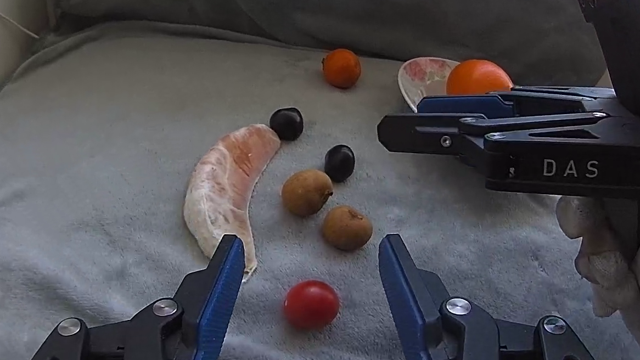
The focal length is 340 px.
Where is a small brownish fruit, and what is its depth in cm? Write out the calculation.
Pixel: (307, 190)
Endpoints: (290, 212), (321, 171)
Size in pixels = sqrt((321 - 290)^2 + (212 - 171)^2) = 51 px
Physical size: about 3.0 cm
Distance = focal length * physical size / size in pixels = 340 * 3.0 / 51 = 20.0 cm
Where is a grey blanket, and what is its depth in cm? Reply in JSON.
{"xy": [54, 217], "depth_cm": 15.6}
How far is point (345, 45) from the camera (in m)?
0.37
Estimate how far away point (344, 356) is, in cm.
13.8
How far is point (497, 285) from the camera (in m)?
0.18
